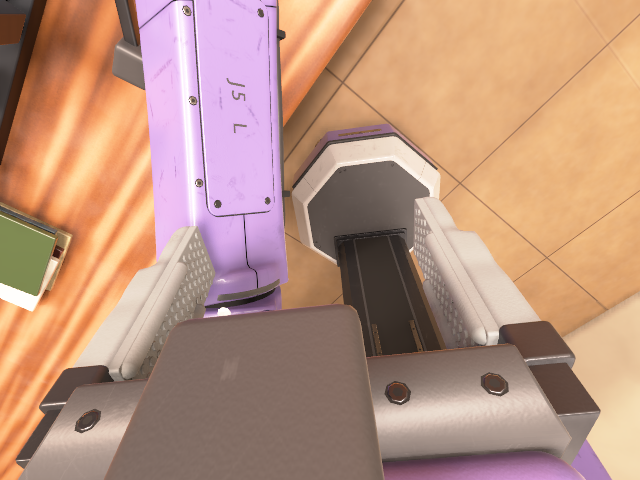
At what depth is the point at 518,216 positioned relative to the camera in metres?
1.441

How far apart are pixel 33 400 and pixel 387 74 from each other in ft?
4.225

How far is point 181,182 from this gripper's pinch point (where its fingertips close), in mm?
69

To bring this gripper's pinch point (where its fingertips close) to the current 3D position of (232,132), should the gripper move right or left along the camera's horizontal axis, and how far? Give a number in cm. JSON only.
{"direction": "left", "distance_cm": 3.9}

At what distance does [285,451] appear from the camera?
0.038m

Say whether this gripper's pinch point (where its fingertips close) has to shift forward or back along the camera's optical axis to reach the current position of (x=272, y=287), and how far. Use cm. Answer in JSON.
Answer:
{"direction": "forward", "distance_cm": 3.9}

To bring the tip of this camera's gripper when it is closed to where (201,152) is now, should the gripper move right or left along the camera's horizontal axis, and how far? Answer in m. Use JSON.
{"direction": "left", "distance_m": 0.052}

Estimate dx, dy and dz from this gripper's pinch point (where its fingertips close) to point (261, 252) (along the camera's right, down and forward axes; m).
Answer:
(-0.028, 0.008, 0.040)

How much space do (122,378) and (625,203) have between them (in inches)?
73.50

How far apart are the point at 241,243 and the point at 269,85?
0.288ft

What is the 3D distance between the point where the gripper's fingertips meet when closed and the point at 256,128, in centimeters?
7.2

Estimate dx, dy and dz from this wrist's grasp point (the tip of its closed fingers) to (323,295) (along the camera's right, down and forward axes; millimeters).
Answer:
(22, 269, 1510)

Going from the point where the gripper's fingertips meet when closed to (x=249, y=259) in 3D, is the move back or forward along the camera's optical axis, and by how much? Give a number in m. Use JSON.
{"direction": "forward", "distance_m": 0.034}

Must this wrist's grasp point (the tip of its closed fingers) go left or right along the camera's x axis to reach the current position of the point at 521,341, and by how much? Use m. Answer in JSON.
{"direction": "right", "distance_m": 0.052}

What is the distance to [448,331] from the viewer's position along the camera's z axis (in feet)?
0.378

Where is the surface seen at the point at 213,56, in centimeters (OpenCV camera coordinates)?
(-5.1, -8.7, 16.5)

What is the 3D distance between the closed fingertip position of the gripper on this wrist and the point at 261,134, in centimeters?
7.0

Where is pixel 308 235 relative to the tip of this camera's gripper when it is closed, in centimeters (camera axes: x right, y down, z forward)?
(-3.4, -1.5, 102.6)

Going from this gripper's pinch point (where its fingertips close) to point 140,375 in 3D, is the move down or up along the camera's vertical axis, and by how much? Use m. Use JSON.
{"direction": "down", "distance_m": 0.040}

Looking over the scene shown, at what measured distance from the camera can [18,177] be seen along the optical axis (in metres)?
0.468
